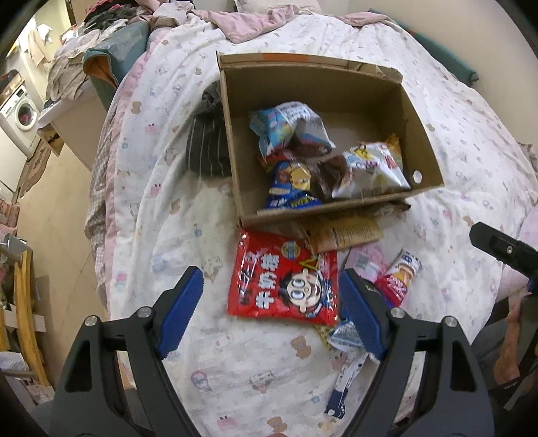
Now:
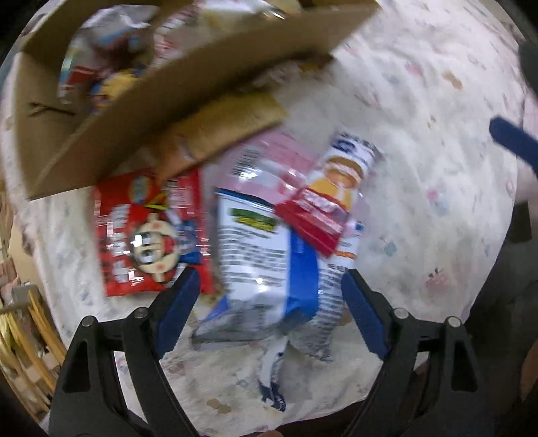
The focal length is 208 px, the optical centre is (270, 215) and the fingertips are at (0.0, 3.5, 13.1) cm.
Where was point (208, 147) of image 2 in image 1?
[347, 243]
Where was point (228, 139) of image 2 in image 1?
[357, 242]
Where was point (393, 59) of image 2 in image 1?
[437, 206]
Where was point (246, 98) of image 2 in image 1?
[365, 219]
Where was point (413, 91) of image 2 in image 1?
[444, 229]
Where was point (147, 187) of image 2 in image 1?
[297, 250]
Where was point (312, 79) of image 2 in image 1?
[395, 215]
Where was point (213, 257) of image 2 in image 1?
[337, 304]
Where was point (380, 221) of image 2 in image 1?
[416, 301]
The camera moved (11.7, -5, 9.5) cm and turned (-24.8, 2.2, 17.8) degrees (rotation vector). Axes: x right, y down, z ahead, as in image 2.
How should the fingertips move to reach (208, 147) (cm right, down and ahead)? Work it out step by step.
Same point in image 1: (347, 243)
Lens distortion: too large to triangulate
Estimated depth ≈ 13.6 cm
Right of the camera ≈ -4.3 cm
Down from the camera ≈ -4.8 cm
From the fingertips = (right, down, depth) - fingertips = (-4.3, -4.8, 13.6) - (0.0, 3.5, 13.1) = (-4.3, -8.3, 0.5) cm
Would the fingertips close on that exact spot? no
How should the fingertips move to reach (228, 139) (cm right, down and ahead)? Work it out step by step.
Same point in image 1: (357, 242)
Lens distortion: too large to triangulate
Estimated depth ≈ 13.7 cm
Right of the camera ≈ -3.0 cm
Down from the camera ≈ -5.4 cm
From the fingertips = (right, down, depth) - fingertips = (-3.0, -5.4, 13.7) - (0.0, 3.5, 13.1) = (-3.0, -8.9, 0.6) cm
Would the fingertips close on that exact spot? no
